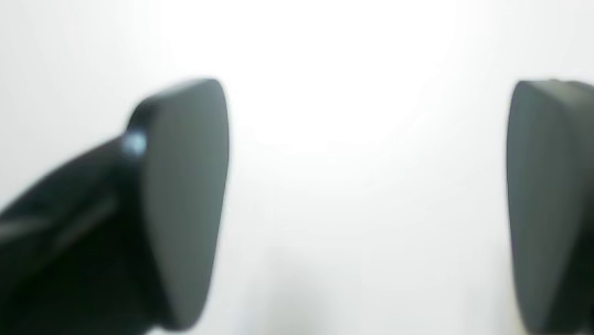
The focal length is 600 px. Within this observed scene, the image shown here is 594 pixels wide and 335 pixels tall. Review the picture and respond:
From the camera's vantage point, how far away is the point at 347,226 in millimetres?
148

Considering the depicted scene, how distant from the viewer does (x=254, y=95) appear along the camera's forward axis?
0.161 m

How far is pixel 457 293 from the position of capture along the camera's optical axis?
14.0cm

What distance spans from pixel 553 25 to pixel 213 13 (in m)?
0.093

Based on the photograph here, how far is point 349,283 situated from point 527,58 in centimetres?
7.5

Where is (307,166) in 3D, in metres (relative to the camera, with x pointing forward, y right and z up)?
(0.154, 0.003, 0.000)

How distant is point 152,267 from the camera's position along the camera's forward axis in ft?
0.273

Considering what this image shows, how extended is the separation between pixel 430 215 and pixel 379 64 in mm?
42

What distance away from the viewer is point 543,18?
15.5 cm

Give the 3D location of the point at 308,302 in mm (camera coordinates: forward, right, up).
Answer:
(145, 3, -32)

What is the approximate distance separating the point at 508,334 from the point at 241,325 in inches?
2.48

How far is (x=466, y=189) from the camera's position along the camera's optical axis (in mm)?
146

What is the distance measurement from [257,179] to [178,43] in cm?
4.6

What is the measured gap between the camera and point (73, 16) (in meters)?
0.176

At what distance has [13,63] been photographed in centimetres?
17.5

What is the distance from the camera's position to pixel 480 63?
154 millimetres

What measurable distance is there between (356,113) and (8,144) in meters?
0.092

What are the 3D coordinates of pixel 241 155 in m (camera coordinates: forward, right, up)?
(0.157, -0.014, 0.003)
